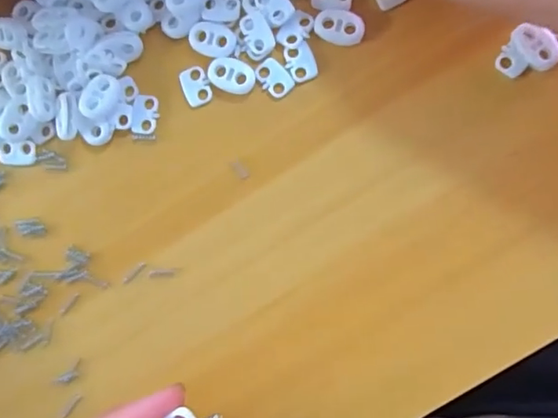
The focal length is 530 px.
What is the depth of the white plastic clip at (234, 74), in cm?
24.1
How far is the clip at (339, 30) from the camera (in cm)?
23.6
